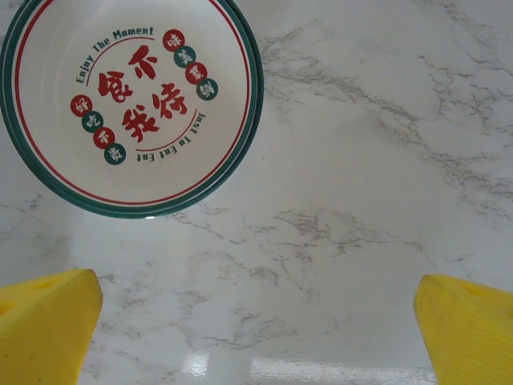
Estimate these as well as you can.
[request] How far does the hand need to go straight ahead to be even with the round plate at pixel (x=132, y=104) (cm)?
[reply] 16.7 cm
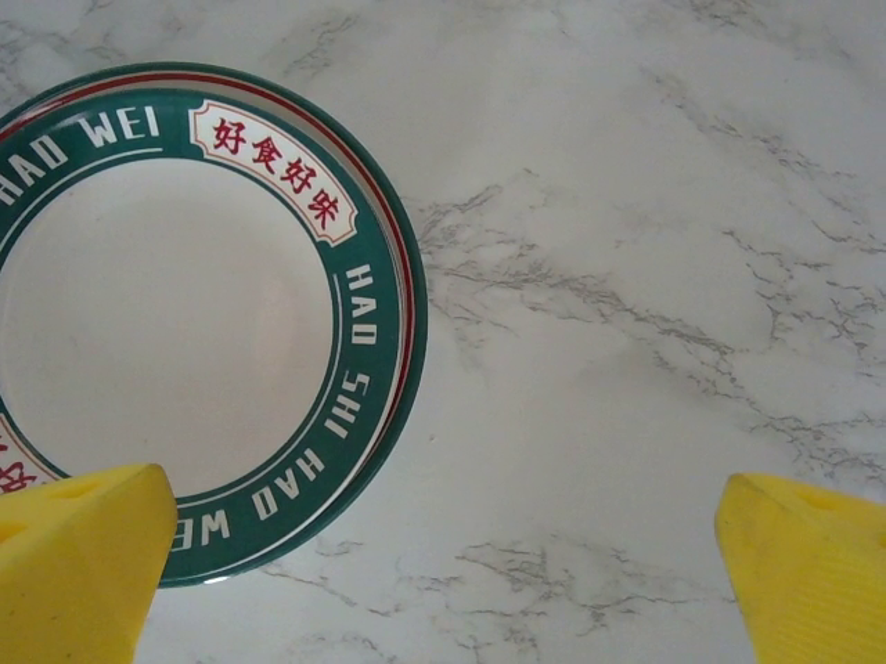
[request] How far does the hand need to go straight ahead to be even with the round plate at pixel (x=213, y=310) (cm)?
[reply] 11.8 cm
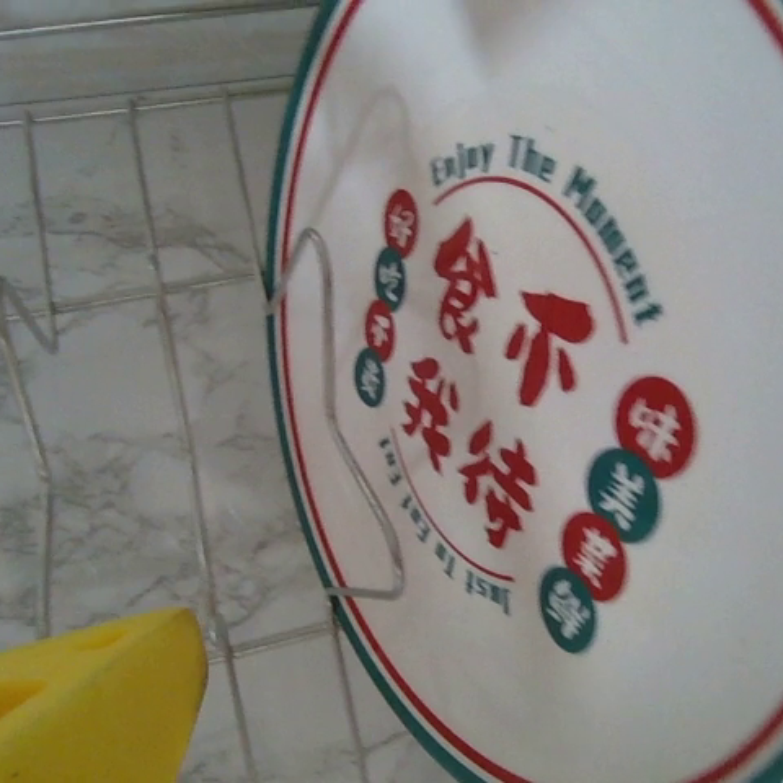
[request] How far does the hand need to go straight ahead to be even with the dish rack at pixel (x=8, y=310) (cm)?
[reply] 13.1 cm
